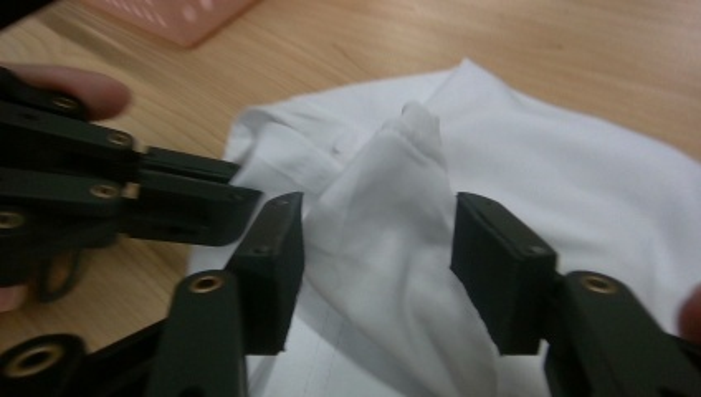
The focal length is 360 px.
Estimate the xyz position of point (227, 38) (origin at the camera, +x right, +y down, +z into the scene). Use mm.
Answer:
(-90, -117, 262)

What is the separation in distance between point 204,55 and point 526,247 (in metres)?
0.255

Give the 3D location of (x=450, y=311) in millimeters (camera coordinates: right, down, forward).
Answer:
(28, 32, 100)

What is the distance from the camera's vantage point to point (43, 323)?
0.157 m

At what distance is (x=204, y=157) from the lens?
0.408ft

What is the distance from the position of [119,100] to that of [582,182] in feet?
0.641

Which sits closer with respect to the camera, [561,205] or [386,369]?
[386,369]

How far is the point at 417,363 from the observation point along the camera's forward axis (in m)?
0.100

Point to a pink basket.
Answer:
[177,14]

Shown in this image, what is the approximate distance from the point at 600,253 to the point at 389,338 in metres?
0.095

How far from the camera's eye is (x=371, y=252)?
108 millimetres

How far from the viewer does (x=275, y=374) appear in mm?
131

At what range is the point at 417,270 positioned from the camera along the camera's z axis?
0.109 metres

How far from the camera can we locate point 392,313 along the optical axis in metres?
0.104

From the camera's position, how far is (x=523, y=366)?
0.095 metres

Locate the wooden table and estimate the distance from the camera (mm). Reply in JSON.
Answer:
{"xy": [511, 42], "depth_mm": 214}

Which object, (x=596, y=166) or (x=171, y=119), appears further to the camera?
(x=171, y=119)

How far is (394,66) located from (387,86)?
0.071 feet

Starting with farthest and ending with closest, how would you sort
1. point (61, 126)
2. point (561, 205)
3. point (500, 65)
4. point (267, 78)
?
point (267, 78) > point (500, 65) > point (561, 205) > point (61, 126)
